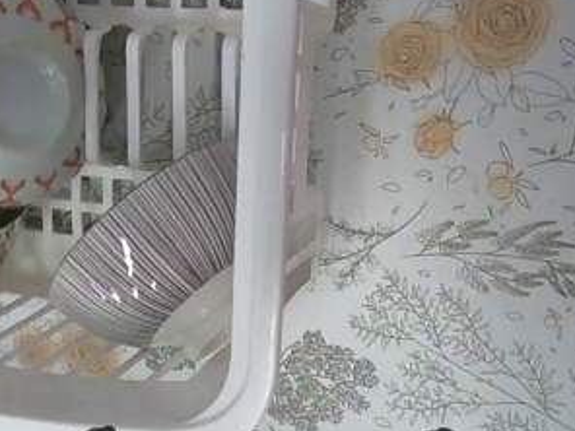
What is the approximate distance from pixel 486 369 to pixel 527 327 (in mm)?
30

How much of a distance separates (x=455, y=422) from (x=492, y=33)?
18.8 centimetres

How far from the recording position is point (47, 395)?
30.3 cm

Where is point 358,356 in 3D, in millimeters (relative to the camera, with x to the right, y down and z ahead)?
(37, 74, 395)

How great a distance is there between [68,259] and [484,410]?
8.60 inches

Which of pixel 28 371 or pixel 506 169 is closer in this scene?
pixel 28 371

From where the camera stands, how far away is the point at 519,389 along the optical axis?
1.213ft

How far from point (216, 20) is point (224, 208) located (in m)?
0.120

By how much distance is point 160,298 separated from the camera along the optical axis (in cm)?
29.6

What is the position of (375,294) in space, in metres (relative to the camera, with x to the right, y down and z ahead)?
(0.045, 0.041, 0.387)

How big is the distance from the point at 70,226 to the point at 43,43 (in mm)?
127

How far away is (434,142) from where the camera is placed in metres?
0.366

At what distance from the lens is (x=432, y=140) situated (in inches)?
14.43

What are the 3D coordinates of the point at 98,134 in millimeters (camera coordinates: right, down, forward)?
(-90, -37, 366)

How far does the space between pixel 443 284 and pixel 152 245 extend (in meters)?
0.155

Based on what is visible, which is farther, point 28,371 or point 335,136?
point 335,136

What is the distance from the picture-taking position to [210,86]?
15.71 inches

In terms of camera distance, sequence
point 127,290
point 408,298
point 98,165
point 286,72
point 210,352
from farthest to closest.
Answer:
point 98,165, point 408,298, point 210,352, point 127,290, point 286,72

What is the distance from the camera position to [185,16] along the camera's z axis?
15.15 inches

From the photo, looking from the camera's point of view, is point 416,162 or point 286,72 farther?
point 416,162

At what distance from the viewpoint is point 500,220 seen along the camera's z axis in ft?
1.186

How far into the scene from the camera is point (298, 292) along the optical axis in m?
0.400

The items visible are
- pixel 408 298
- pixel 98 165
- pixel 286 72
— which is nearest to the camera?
pixel 286 72
